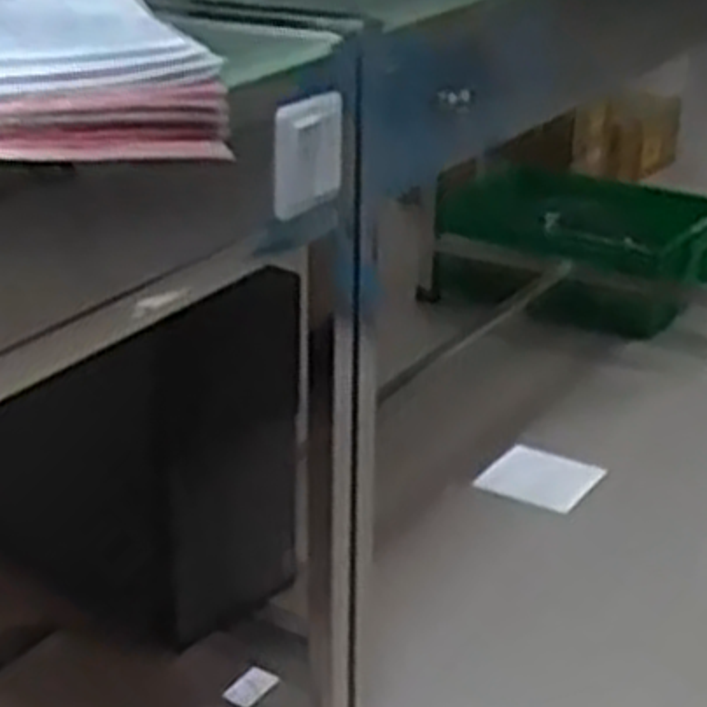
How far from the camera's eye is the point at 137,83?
2.654 ft

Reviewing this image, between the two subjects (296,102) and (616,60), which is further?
(616,60)

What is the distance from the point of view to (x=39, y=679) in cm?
128.8

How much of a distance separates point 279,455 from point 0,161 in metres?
0.602

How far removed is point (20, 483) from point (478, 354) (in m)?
0.841

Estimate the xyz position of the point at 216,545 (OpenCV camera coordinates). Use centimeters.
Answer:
(-13.5, 18.8, 130.8)

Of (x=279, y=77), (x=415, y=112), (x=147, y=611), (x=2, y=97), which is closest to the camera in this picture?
(x=2, y=97)

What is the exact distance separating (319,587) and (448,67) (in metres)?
0.506

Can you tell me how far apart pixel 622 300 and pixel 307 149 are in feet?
4.279

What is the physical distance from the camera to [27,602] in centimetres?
167.9

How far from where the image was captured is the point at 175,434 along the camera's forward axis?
125.3 cm

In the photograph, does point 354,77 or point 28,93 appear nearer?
point 28,93

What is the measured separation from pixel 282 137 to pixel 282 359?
292 millimetres

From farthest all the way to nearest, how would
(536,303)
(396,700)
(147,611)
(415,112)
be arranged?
(536,303) → (396,700) → (147,611) → (415,112)

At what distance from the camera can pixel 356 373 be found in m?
1.207

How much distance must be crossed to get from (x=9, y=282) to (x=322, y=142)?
277mm

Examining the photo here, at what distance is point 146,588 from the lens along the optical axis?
1300mm

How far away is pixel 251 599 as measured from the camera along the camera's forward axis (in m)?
1.371

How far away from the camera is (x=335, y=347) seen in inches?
46.98

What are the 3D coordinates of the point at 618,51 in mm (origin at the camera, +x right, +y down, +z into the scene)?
(283, -323, 1506)

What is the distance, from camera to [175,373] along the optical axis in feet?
4.024

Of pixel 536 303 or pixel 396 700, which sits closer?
pixel 396 700

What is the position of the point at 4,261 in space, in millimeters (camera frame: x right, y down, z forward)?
(-222, -58, 850)
